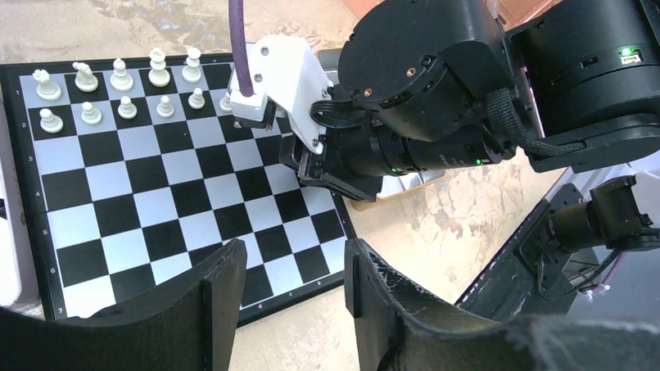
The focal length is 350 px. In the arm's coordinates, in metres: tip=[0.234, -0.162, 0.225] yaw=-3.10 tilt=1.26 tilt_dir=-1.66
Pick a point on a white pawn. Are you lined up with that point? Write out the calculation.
White pawn: pixel (51, 122)
Going straight down, the gripper lands at: (230, 295)
Gap right in the picture ≈ -0.168 m
Gap up in the picture ≈ 0.134 m
Picture right, in the arm's axes = (cos(yaw), sin(yaw)) = (cos(-3.10), sin(-3.10)) = (-0.999, -0.042)
Picture up, in the arm's axes = (-sin(yaw), cos(yaw)) = (0.042, -0.999)
Move = gap right × picture right + gap up × picture up = -0.168 × (-0.999, -0.042) + 0.134 × (0.042, -0.999) = (0.173, -0.127) m
Target = tip + move = (0.234, -0.162) + (0.173, -0.127) = (0.407, -0.289) m
Length of the move = √(0.173² + (-0.127)²) = 0.215 m
Lined up (within 0.02 m)? 0.215 ≥ 0.02, so no
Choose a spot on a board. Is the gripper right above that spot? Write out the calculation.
Board: pixel (147, 187)
Going straight down, the gripper lands at: (230, 295)
Gap right in the picture ≈ -0.084 m
Gap up in the picture ≈ 0.090 m
Picture right, in the arm's axes = (cos(yaw), sin(yaw)) = (cos(-3.10), sin(-3.10)) = (-0.999, -0.042)
Picture up, in the arm's axes = (-sin(yaw), cos(yaw)) = (0.042, -0.999)
Move = gap right × picture right + gap up × picture up = -0.084 × (-0.999, -0.042) + 0.090 × (0.042, -0.999) = (0.088, -0.086) m
Target = tip + move = (0.234, -0.162) + (0.088, -0.086) = (0.322, -0.248) m
Length of the move = √(0.088² + (-0.086)²) = 0.123 m
Lined up (within 0.02 m)? 0.123 ≥ 0.02, so no
